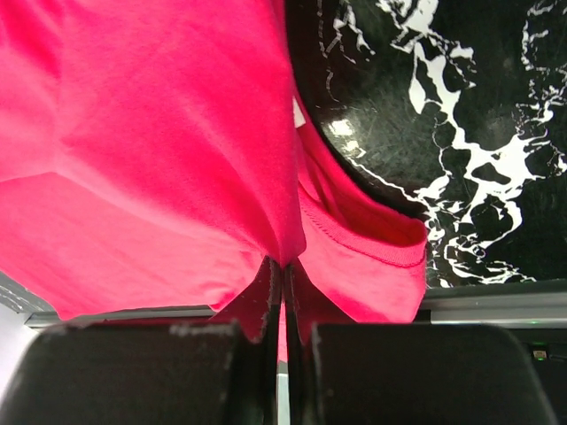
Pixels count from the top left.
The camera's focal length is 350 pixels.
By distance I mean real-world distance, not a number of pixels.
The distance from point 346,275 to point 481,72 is 5.8 inches.
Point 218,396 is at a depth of 1.3 inches.
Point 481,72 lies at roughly 5.3 inches from the camera.
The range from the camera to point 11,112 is 8.6 inches.
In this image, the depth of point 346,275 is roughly 9.5 inches.
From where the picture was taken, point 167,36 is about 6.2 inches away.
